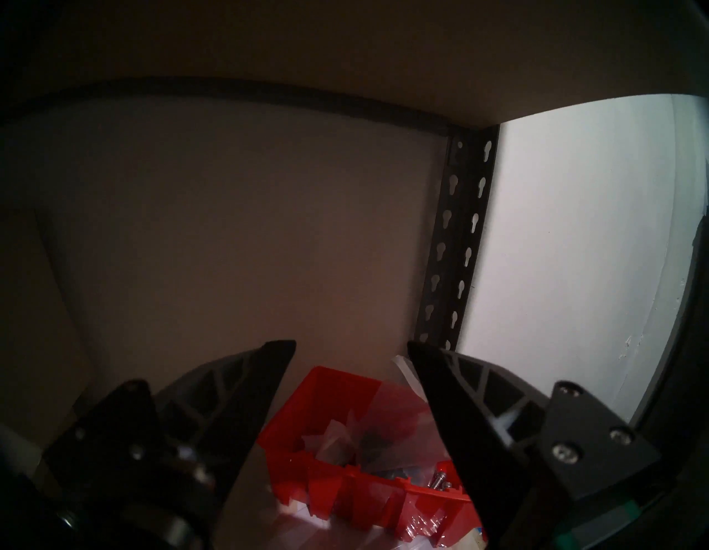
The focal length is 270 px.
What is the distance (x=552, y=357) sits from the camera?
0.44 metres

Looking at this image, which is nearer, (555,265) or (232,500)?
(232,500)

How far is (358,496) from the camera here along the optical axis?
0.15 meters

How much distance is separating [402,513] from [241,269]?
248 millimetres

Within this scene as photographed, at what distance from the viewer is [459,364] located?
9.2 centimetres

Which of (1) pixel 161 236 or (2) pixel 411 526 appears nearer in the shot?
(2) pixel 411 526

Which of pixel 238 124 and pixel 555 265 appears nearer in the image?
pixel 238 124

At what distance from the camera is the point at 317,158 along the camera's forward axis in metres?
0.26

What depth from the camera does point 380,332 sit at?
13.10 inches

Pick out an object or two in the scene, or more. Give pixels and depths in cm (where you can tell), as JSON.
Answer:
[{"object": "case", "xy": [326, 419]}, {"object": "bag", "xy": [383, 419], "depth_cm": 20.2}]

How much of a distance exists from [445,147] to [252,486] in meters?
0.37

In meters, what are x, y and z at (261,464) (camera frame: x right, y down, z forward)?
(-0.081, 0.169, 0.218)

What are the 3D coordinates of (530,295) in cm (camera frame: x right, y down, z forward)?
(26.8, 3.3, 38.4)

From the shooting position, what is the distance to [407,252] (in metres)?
0.31

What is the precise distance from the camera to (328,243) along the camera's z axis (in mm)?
286

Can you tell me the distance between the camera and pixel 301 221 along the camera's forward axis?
273mm

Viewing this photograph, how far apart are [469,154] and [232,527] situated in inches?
15.70

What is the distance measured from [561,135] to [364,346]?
394mm
